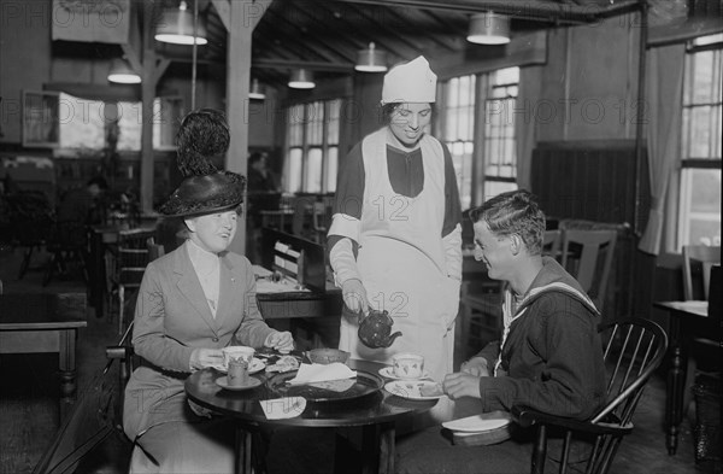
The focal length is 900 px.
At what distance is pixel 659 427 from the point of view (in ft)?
16.4

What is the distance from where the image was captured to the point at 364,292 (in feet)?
10.3

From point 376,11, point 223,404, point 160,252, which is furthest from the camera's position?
point 376,11

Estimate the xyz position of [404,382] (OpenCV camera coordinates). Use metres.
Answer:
(0.13, 0.43, 2.64)

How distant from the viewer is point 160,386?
9.86ft

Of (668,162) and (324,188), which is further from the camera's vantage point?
(324,188)

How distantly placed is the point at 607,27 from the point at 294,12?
20.1 feet

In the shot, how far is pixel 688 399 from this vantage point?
5105mm

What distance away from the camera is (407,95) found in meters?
3.19

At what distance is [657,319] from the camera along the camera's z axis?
7.50 metres

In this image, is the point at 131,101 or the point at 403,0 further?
the point at 131,101

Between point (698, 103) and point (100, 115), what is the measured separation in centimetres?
1223

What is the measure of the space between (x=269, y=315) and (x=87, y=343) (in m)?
2.91

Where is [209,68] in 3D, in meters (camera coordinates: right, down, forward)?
(-3.01, -3.33, 17.77)

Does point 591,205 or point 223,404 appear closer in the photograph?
point 223,404

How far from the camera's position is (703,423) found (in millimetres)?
4328

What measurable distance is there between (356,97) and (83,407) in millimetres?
11882

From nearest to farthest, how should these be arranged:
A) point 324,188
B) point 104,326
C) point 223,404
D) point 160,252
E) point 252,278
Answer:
point 223,404
point 252,278
point 160,252
point 104,326
point 324,188

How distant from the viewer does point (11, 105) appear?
639 inches

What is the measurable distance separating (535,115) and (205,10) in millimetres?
5370

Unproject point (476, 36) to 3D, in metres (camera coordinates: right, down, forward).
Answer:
(1.01, -1.75, 7.90)

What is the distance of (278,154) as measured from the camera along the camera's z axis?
59.4 ft

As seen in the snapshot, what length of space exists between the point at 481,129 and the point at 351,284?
789 centimetres
